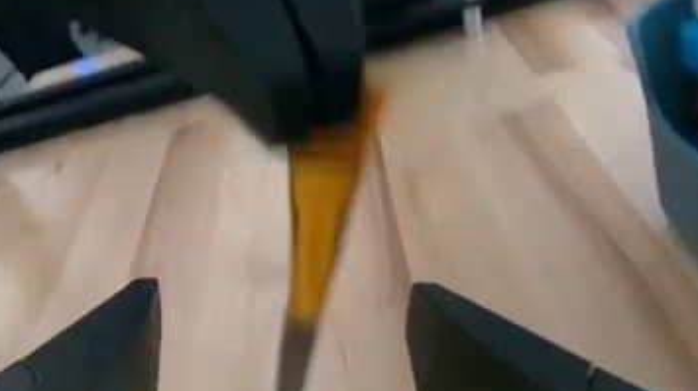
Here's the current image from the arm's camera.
nearest to cam (point (675,313)|point (278,124)): point (278,124)
point (435,213) to point (402,197) straight line (millimetres): 21
viewer distance to point (435,213) (millimetres): 306
point (71,250) camera depth (millimetres): 347
camera proximity point (142,162) vs point (179,268): point (179,268)
point (402,197) depth value (millimetres): 321
distance from point (278,124) to point (675,313) (millimetres): 213
